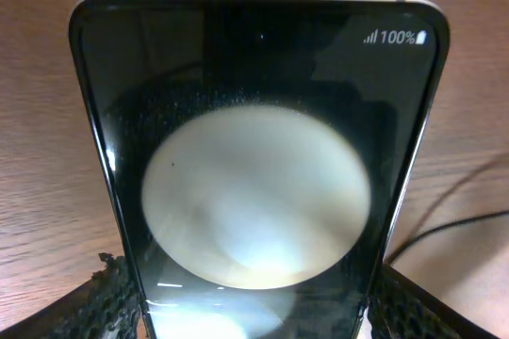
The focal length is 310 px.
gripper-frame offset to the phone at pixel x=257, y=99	Right by 0.1 cm, up by 5.7 cm, back by 0.6 cm.
